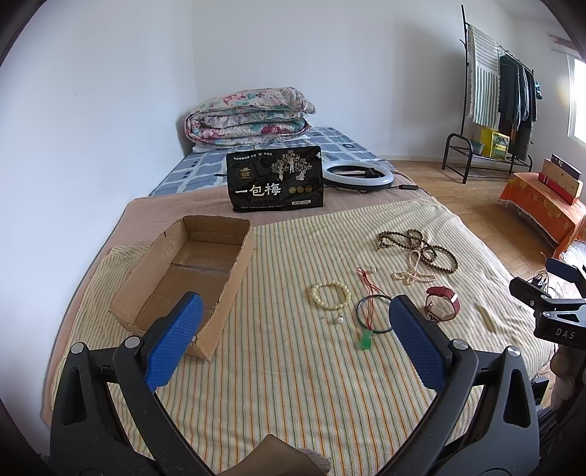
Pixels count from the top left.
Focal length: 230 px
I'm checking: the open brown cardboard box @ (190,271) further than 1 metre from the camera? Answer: No
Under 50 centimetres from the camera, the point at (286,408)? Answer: Yes
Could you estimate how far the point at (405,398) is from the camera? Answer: 19.3 centimetres
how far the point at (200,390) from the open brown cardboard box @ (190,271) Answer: 22.3 centimetres
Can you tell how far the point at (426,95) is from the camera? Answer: 153.3 centimetres
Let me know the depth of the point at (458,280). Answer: 33.6 centimetres
